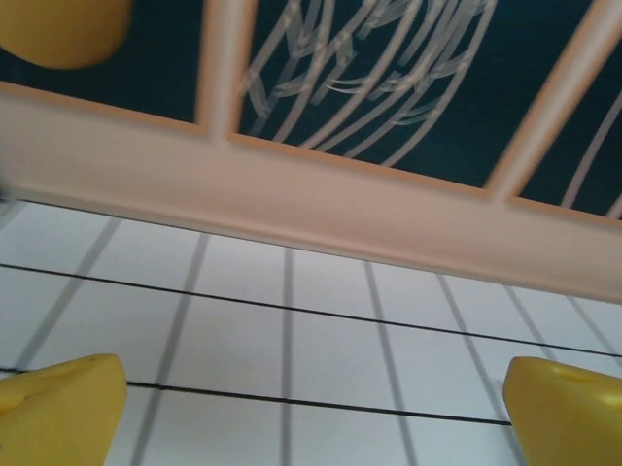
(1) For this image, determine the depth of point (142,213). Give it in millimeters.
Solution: 457 mm
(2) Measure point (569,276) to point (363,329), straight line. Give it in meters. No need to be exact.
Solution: 0.36 m
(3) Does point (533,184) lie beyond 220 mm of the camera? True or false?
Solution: true
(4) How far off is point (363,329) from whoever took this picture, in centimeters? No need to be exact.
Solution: 39 cm
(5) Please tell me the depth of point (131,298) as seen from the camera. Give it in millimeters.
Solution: 352 mm
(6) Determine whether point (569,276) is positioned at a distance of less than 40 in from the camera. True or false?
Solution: true
